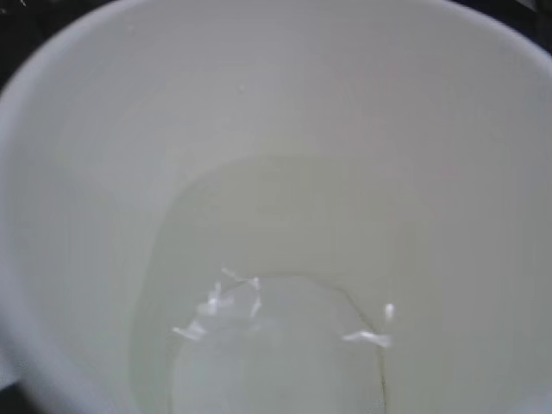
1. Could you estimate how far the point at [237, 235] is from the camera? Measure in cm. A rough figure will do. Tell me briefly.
The point at [237, 235] is at a depth of 21 cm.
